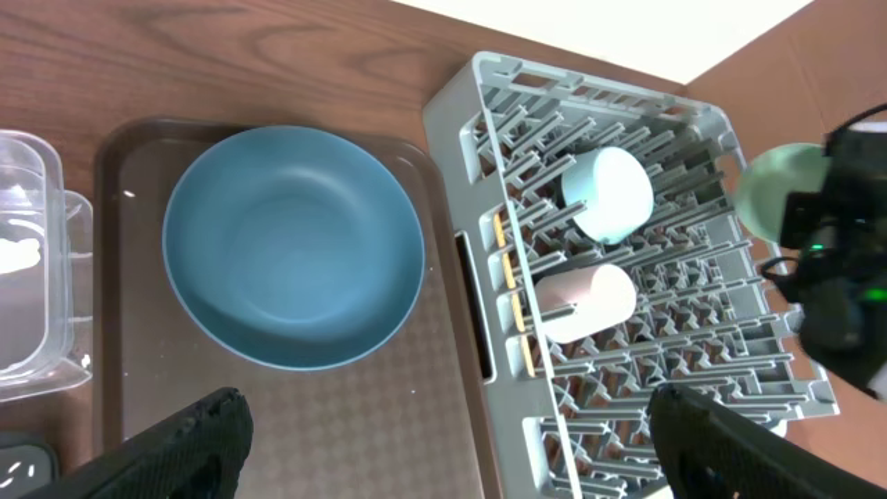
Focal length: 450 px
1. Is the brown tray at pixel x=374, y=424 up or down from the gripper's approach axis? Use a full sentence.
For pointing at the brown tray at pixel x=374, y=424, the required vertical shift in the gripper's frame is down.
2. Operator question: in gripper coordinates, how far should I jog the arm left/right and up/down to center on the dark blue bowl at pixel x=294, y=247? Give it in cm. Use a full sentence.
Aligning the claw with the dark blue bowl at pixel x=294, y=247 in the gripper's frame takes 13.4 cm left and 10.0 cm down.
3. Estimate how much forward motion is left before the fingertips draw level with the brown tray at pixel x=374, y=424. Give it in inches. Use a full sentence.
Along the gripper's pointing direction, the brown tray at pixel x=374, y=424 lies ahead of the fingertips by 8.3 in.
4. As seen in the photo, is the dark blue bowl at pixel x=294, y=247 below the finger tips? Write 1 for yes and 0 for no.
0.
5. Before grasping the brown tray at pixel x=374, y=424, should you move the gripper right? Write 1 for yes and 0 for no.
0
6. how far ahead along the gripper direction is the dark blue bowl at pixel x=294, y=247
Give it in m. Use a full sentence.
Along the tool axis, the dark blue bowl at pixel x=294, y=247 sits beyond the tool tip by 0.285 m.
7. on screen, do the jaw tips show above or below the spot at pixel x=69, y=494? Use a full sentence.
The jaw tips appear above the spot at pixel x=69, y=494 in the image.
